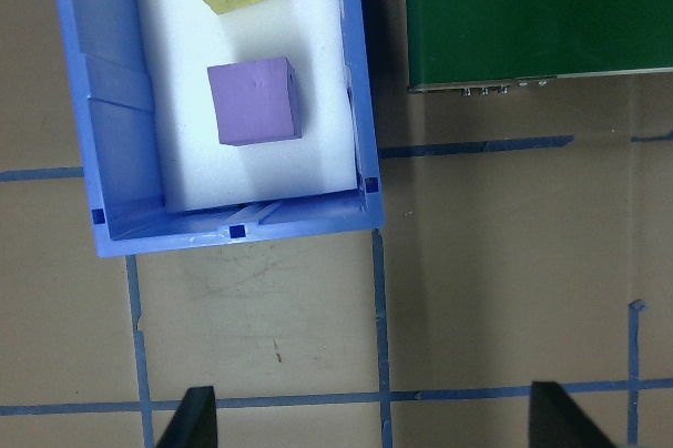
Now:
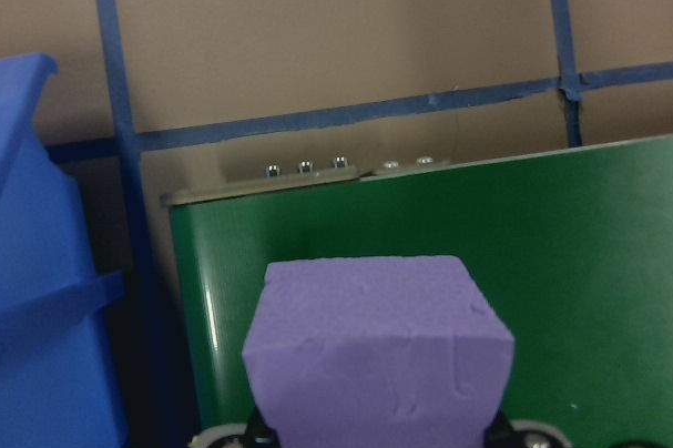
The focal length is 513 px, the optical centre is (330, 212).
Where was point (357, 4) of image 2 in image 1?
out of view
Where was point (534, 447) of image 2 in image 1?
on the gripper
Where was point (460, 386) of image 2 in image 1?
moved
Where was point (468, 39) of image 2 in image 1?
out of view
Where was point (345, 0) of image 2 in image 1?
out of view
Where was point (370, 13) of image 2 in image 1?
out of view
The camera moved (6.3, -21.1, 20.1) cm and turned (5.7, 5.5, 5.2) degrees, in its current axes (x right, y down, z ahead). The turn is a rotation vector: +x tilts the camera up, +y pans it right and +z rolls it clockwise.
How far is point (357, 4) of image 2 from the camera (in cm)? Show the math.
Same point in image 1: out of view, so can't triangulate
Depth by eye ≈ 26.2 cm
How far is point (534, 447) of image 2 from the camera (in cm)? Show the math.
Same point in image 1: it moves with the camera, so can't triangulate
Depth by eye ≈ 10.6 cm
